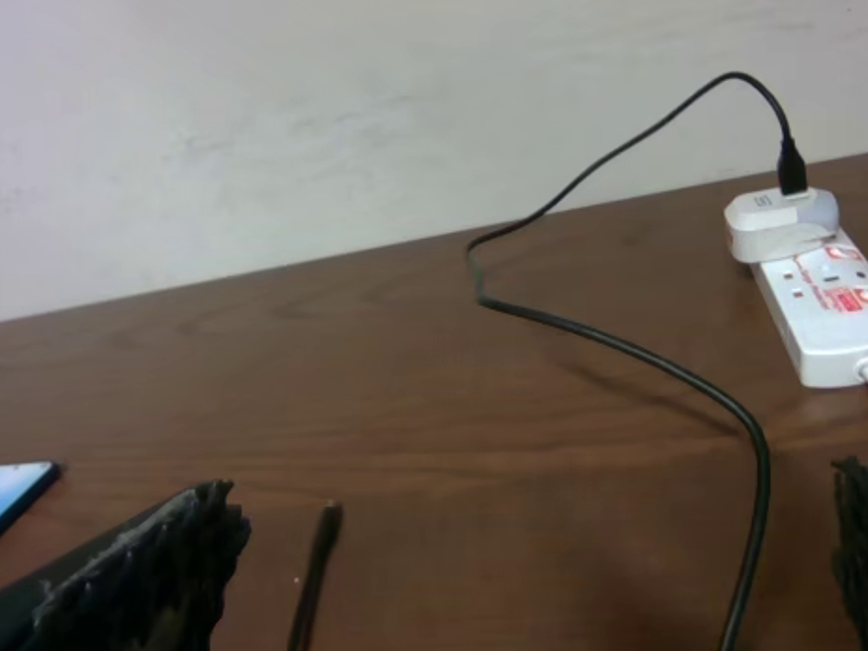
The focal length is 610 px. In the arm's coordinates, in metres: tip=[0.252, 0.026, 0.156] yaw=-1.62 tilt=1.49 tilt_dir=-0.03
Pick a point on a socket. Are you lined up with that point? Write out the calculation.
Socket: pixel (840, 316)
Where the gripper would land if lowered straight down: below the picture
Gap right in the picture ≈ 0.148 m
Gap up in the picture ≈ 0.228 m
Picture right, in the arm's axes = (cos(yaw), sin(yaw)) = (cos(-1.62), sin(-1.62)) = (-0.049, -0.999)
Picture up, in the arm's axes = (-sin(yaw), cos(yaw)) = (0.999, -0.049)
Move = gap right × picture right + gap up × picture up = 0.148 × (-0.049, -0.999) + 0.228 × (0.999, -0.049) = (0.221, -0.159) m
Goal = tip + move = (0.252, 0.026) + (0.221, -0.159) = (0.473, -0.133) m
Distance to move = √(0.221² + (-0.159)²) = 0.272 m
Lined up (within 0.02 m)? 0.272 ≥ 0.02, so no
